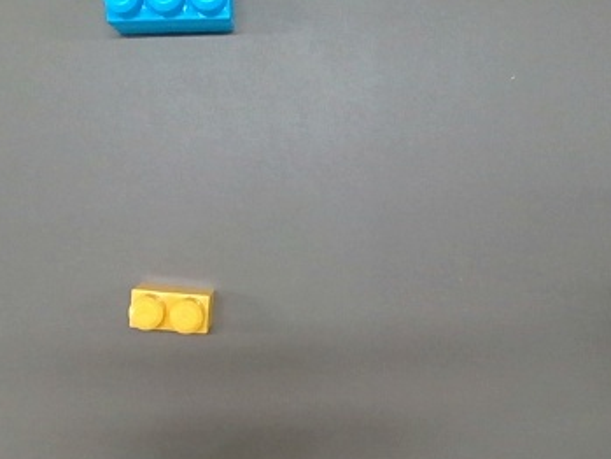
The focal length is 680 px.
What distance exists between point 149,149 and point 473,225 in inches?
10.76

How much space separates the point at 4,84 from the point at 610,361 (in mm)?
554

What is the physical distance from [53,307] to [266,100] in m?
0.249

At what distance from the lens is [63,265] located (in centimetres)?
56.0

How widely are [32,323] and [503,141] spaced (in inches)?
16.56

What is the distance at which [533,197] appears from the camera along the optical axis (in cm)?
57.1

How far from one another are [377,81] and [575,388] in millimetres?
306

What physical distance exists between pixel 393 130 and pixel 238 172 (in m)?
0.129

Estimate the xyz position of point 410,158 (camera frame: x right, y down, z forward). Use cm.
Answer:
(8.4, -5.7, 56.6)

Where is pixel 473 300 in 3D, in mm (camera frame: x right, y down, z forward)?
(139, 60, 574)

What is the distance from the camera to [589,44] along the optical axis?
1.857 ft

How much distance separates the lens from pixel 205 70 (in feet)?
1.825

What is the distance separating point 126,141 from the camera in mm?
557

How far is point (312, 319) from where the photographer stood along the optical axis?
22.45 inches

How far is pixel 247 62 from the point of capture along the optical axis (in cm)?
55.7

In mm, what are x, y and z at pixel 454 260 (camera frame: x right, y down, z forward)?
(122, 26, 572)

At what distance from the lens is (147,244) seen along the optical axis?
0.562 metres

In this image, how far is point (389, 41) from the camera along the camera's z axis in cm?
56.0
